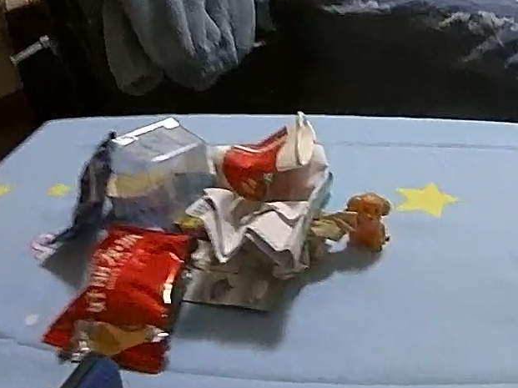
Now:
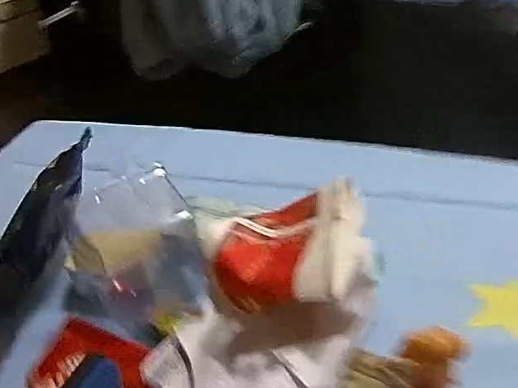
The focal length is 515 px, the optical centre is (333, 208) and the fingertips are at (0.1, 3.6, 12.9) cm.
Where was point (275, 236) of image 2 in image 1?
[259, 151]
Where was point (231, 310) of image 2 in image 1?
[235, 190]
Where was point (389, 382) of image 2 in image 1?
[341, 227]
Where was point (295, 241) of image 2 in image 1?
[273, 148]
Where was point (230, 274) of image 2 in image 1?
[234, 167]
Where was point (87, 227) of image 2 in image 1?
[123, 168]
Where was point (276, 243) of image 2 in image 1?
[261, 152]
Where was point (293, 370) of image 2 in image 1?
[279, 210]
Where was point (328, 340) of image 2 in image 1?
[299, 201]
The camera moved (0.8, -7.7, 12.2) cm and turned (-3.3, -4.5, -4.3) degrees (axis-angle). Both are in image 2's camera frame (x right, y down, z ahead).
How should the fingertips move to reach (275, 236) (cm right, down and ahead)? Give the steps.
In image 1: (259, 151)
Lens distortion: small
Corrected for the turn = (259, 151) rotated by (3.3, 4.5, 4.3) degrees = (305, 117)
Parallax in y = 117 - 236 = -119 px
Pixels from centre = 117 - 208 = -91 px
Depth = (focal length * move down - pixels from centre * move ahead) / parallax = (515 * (-7.7) - (-91) * 12.2) / (-119) = (-3965.5 - (-1110.2)) / (-119) = -2855.3 / (-119) = 24.0 cm
Right of the camera = (x - centre x) * depth / focal length = (275 - 333) * 24.0 / 515 = -2.7 cm
Down from the camera = (y - centre y) * depth / focal length = (236 - 208) * 24.0 / 515 = 1.3 cm
From the fingertips = (right, down, depth) - fingertips = (-2.7, 1.3, 24.0) - (0.1, 3.6, 12.9) = (-2.8, -2.3, 11.1) cm
Between the fingers? no
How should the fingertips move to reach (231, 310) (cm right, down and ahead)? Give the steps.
In image 1: (235, 190)
Lens distortion: small
Corrected for the turn = (235, 190) rotated by (3.3, 4.5, 4.3) degrees = (279, 155)
Parallax in y = 155 - 310 = -155 px
Pixels from centre = 155 - 208 = -53 px
Depth = (focal length * move down - pixels from centre * move ahead) / parallax = (515 * (-7.7) - (-53) * 12.2) / (-155) = (-3965.5 - (-646.6)) / (-155) = -3318.9 / (-155) = 21.4 cm
Right of the camera ~ -4.3 cm
Down from the camera ~ 4.4 cm
From the fingertips = (right, down, depth) - fingertips = (-4.3, 4.4, 21.4) - (0.1, 3.6, 12.9) = (-4.4, 0.8, 8.5) cm
Between the fingers? no
